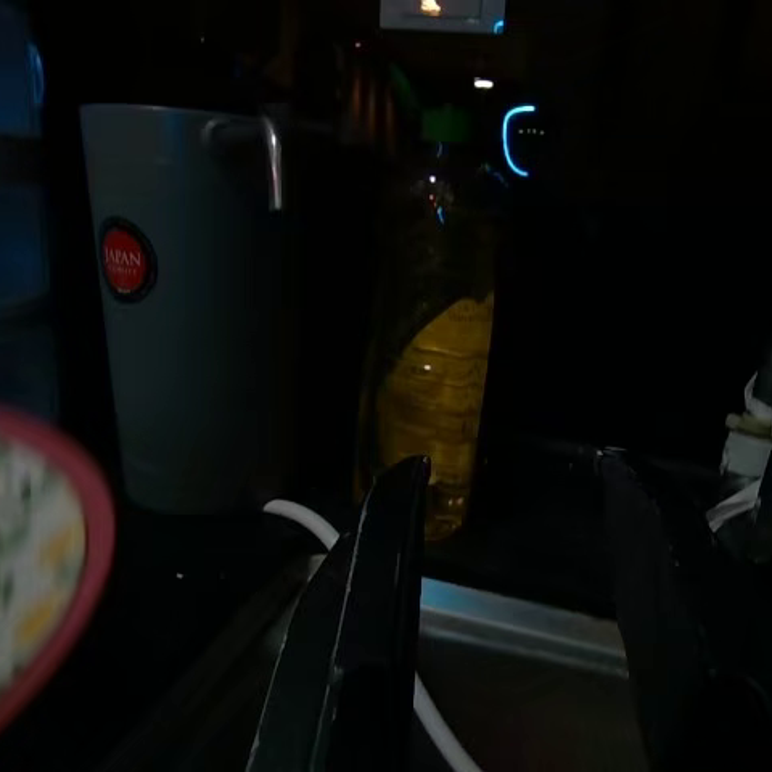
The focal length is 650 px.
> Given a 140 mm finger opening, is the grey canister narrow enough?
yes
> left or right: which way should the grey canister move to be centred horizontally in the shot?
right
